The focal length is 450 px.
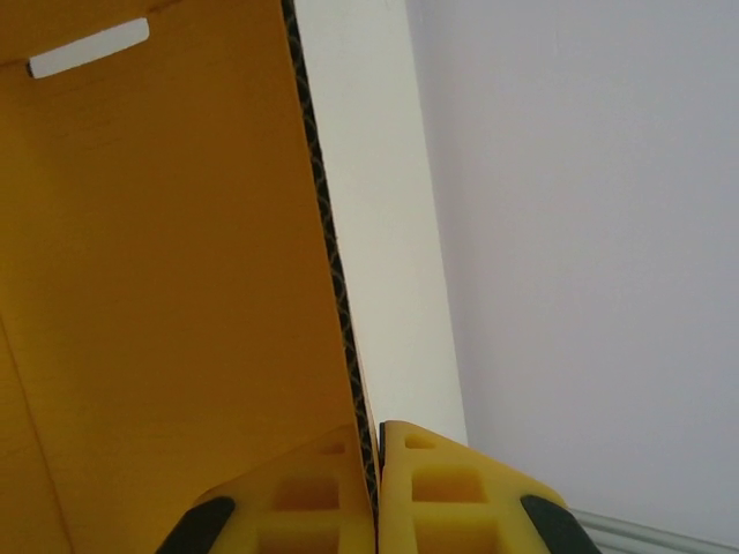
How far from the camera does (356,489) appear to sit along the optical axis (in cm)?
6.5

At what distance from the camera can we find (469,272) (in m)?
0.51

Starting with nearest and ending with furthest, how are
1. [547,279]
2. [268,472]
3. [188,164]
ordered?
[268,472]
[188,164]
[547,279]

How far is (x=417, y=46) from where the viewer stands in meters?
0.42

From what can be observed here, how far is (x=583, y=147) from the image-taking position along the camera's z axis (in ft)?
1.31

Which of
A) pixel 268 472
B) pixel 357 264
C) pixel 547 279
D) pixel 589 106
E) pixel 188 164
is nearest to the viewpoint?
pixel 268 472

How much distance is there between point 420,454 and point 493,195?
0.42 m

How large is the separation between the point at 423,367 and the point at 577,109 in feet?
0.90

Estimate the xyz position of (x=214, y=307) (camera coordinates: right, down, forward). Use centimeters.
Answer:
(-4.1, 0.8, 11.7)

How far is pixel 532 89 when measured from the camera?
0.40m

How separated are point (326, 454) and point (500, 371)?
0.50m

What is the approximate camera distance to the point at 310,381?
0.387 ft

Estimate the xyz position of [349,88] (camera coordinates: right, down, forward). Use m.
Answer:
(-0.016, -0.130, 0.311)

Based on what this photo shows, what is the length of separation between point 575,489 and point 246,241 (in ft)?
1.89

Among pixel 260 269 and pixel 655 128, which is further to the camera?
pixel 655 128

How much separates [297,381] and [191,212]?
0.168 feet

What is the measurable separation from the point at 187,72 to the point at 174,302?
57 mm

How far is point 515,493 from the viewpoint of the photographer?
2.47 inches

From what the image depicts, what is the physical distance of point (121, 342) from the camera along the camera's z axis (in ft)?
0.40

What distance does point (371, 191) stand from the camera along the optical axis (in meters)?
0.34

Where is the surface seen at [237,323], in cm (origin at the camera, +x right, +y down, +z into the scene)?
(-3.5, 1.2, 11.8)

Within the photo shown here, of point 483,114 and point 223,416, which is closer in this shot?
point 223,416

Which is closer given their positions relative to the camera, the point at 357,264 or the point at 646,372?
the point at 357,264
